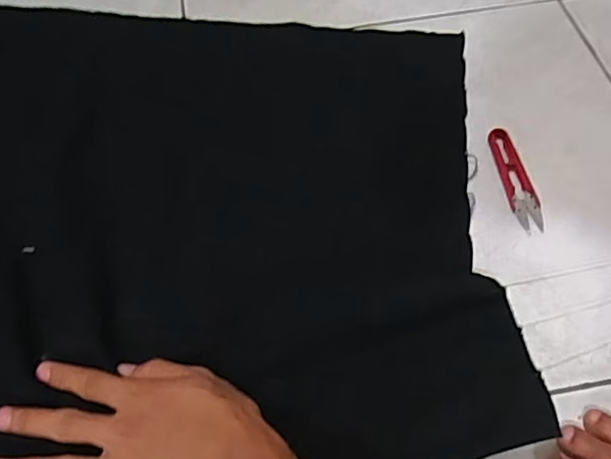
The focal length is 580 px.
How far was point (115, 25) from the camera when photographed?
1.989ft

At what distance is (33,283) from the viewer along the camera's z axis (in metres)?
0.459

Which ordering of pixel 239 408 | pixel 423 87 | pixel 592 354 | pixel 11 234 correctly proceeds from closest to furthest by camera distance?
pixel 239 408 < pixel 592 354 < pixel 11 234 < pixel 423 87

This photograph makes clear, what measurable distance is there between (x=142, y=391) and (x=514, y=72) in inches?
17.41

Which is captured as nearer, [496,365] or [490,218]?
[496,365]

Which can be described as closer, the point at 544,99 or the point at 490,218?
the point at 490,218

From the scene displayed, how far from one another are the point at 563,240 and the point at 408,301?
14.7 centimetres

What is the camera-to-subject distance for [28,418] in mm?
382

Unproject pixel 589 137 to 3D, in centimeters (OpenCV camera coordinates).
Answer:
(25.3, -8.2, 51.4)

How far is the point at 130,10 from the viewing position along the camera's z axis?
2.025 feet

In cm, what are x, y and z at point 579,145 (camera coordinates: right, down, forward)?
(24.3, -7.5, 51.2)

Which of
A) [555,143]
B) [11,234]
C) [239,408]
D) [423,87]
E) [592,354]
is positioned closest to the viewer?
[239,408]

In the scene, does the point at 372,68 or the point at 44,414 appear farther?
the point at 372,68

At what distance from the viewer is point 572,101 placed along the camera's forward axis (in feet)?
1.767

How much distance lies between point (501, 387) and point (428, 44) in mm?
366

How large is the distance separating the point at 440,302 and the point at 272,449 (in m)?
0.153

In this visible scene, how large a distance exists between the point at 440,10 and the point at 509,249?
0.949 ft

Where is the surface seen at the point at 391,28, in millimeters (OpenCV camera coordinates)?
(89, -207, 596)

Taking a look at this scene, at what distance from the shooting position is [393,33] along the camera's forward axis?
59.3 centimetres

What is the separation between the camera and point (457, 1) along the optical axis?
62.4 centimetres

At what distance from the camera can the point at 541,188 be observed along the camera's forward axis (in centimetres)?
48.3

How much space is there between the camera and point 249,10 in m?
0.604
